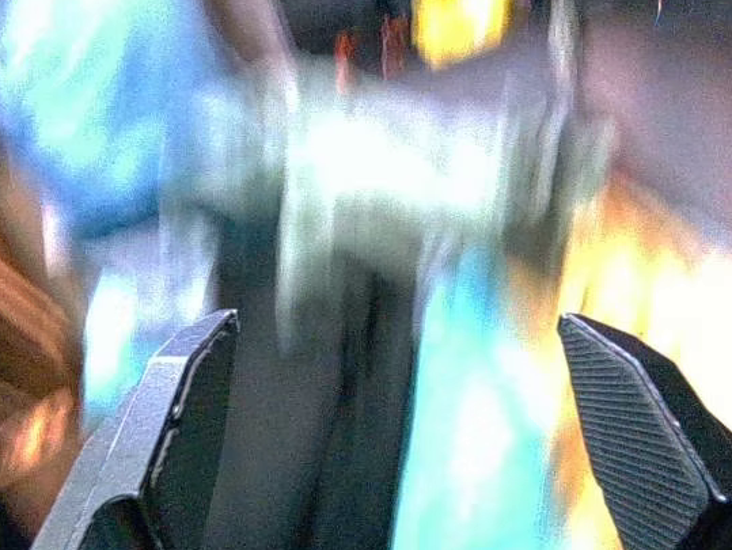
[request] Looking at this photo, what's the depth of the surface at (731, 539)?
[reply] approx. 7.0 centimetres
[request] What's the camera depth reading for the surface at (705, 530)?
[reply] approx. 7.3 centimetres
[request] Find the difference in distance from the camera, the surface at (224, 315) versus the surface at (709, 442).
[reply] approx. 3.8 centimetres
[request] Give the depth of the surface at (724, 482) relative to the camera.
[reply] approx. 6.9 centimetres
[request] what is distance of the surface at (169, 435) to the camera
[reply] approx. 7.4 centimetres
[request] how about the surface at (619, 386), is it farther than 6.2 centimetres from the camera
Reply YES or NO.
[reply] YES
